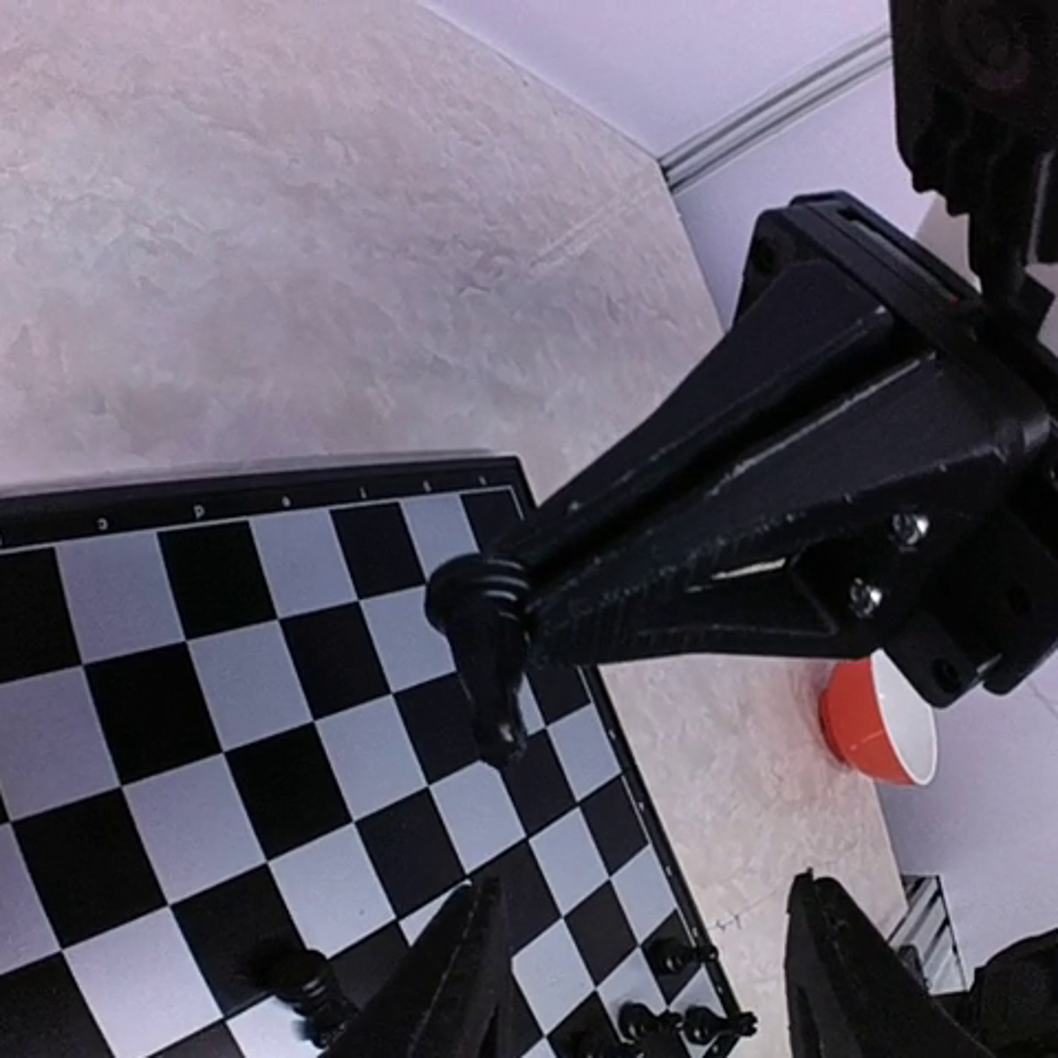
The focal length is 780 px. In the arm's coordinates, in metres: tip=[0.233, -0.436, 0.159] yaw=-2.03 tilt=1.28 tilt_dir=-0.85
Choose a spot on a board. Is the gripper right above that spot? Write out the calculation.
Board: at (206, 765)
Going straight down, the gripper lands at: (225, 929)
Gap right in the picture ~ -0.014 m
Gap up in the picture ~ 0.041 m
Picture right, in the arm's axes = (cos(yaw), sin(yaw)) = (cos(-2.03), sin(-2.03)) = (-0.443, -0.896)
Picture up, in the arm's axes = (-sin(yaw), cos(yaw)) = (0.896, -0.443)
Move = gap right * picture right + gap up * picture up = -0.014 * (-0.443, -0.896) + 0.041 * (0.896, -0.443) = (0.043, -0.006) m
New position = tip + move = (0.233, -0.436) + (0.043, -0.006) = (0.276, -0.442) m
Length of the move = sqrt(0.043**2 + (-0.006)**2) = 0.043 m
Lined up (within 0.02 m)? 0.043 >= 0.02, so no
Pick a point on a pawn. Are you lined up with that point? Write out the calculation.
Pawn: at (706, 1026)
Going straight down, the gripper lands at: (225, 929)
Gap right in the picture ~ 0.210 m
Gap up in the picture ~ -0.017 m
Picture right, in the arm's axes = (cos(yaw), sin(yaw)) = (cos(-2.03), sin(-2.03)) = (-0.443, -0.896)
Picture up, in the arm's axes = (-sin(yaw), cos(yaw)) = (0.896, -0.443)
Move = gap right * picture right + gap up * picture up = 0.210 * (-0.443, -0.896) + (-0.017) * (0.896, -0.443) = (-0.108, -0.181) m
New position = tip + move = (0.233, -0.436) + (-0.108, -0.181) = (0.125, -0.617) m
Length of the move = sqrt((-0.108)**2 + (-0.181)**2) = 0.211 m
Lined up (within 0.02 m)? 0.211 >= 0.02, so no
